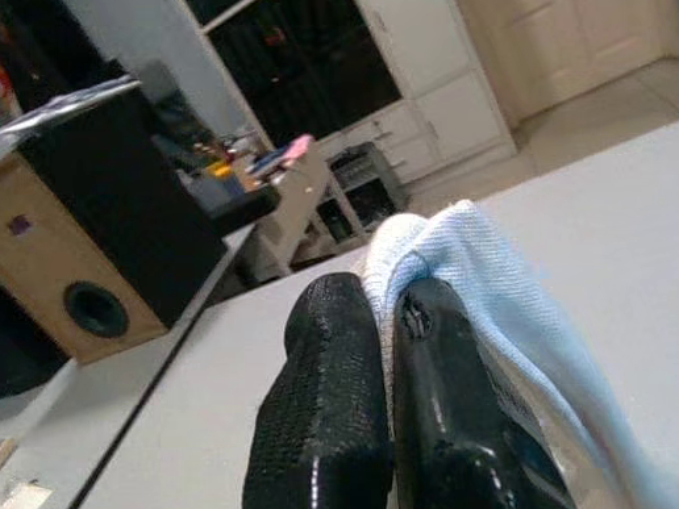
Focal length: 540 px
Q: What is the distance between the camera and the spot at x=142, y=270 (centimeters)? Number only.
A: 85.8
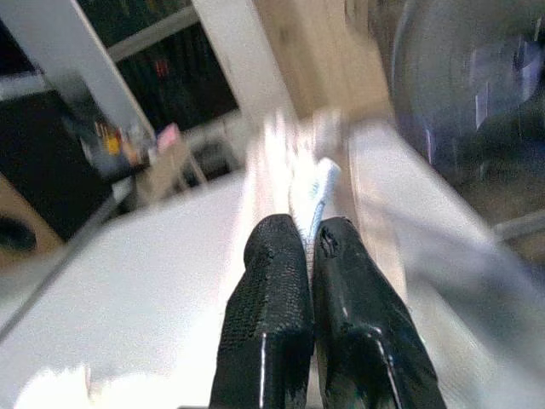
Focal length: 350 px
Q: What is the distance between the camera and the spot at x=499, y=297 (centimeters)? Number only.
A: 29.5
